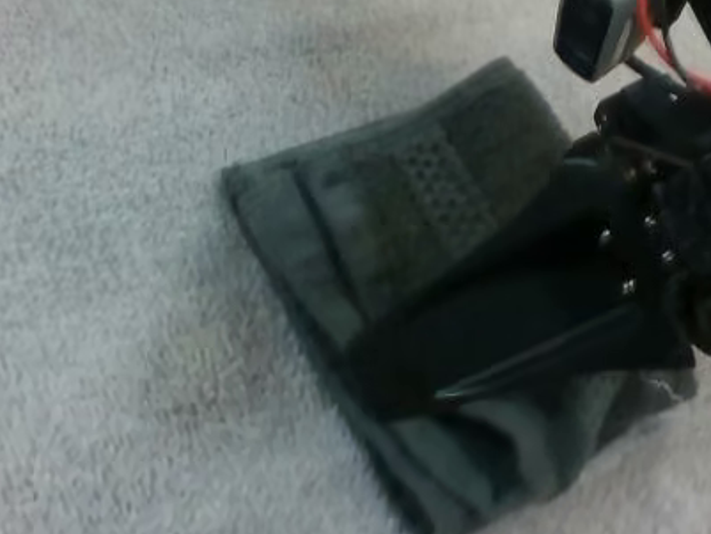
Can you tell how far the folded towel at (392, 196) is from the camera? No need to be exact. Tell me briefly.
Roughly 39 centimetres from the viewpoint.
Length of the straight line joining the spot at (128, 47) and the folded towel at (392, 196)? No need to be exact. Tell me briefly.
Estimated: 10 centimetres.
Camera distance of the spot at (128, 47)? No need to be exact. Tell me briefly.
Somewhere near 37 centimetres.
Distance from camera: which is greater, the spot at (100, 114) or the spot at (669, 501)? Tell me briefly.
The spot at (669, 501) is the farther one.
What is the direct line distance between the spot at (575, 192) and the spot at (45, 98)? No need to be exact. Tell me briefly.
About 17 centimetres.
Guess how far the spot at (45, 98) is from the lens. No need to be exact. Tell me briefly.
Approximately 34 centimetres.
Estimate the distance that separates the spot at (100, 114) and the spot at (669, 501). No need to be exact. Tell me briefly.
25 centimetres
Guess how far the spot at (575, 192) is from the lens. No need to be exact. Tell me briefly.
28 centimetres from the camera.
